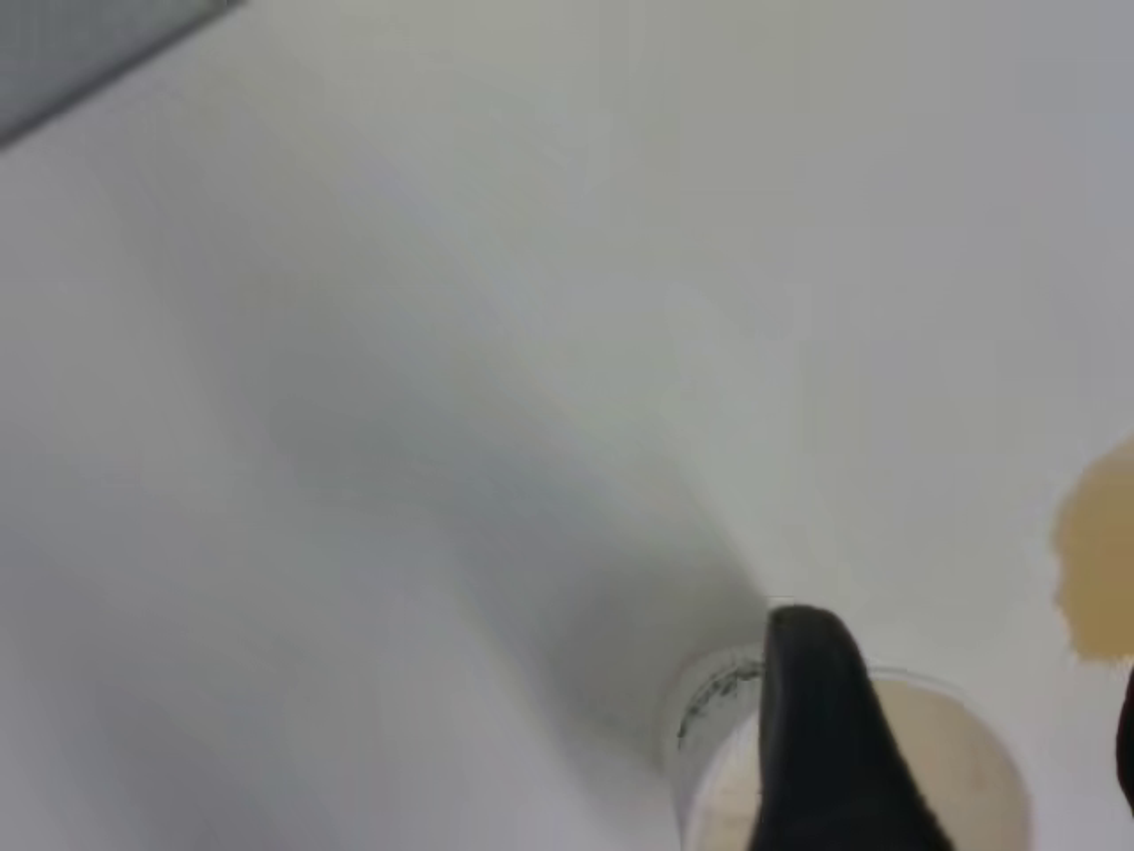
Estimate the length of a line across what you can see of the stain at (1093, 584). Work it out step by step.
Physical size ≈ 7.2 cm
Edge pixels: (1093, 463), (1093, 660)
Size in pixels = 660 − 463 = 197 px
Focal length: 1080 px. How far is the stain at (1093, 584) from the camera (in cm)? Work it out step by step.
Distance from the camera = focal length × physical size ÷ size in pixels = 1080 × 7.2 ÷ 197 = 39.5 cm
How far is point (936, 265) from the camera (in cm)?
39.1
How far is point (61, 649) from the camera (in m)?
0.370
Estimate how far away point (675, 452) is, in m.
0.384
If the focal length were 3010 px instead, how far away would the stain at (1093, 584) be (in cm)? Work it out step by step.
Distance from the camera = focal length × physical size ÷ size in pixels = 3010 × 7.2 ÷ 197 = 110.0 cm
